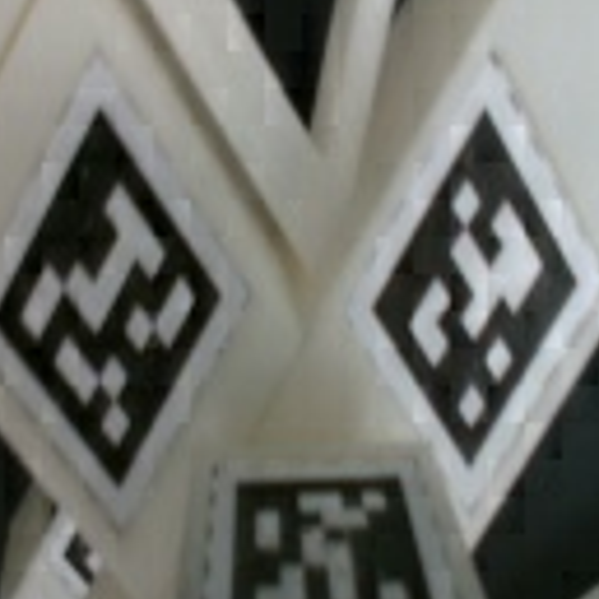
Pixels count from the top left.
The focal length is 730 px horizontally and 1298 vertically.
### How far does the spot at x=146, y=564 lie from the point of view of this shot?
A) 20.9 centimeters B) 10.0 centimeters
B) 10.0 centimeters

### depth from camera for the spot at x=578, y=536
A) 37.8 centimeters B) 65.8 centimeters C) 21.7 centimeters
C) 21.7 centimeters

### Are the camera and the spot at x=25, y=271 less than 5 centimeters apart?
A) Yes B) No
B) No

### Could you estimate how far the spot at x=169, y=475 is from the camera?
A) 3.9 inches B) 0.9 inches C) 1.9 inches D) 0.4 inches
A) 3.9 inches

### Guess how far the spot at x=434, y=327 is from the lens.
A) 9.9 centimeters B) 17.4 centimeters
A) 9.9 centimeters

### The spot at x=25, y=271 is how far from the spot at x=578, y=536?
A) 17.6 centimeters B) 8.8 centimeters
A) 17.6 centimeters

